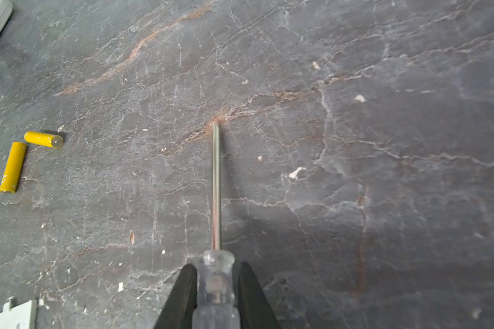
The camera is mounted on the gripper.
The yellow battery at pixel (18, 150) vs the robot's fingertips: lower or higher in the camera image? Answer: higher
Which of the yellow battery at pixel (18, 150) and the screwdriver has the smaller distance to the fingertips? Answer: the screwdriver
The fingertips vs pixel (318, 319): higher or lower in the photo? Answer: higher
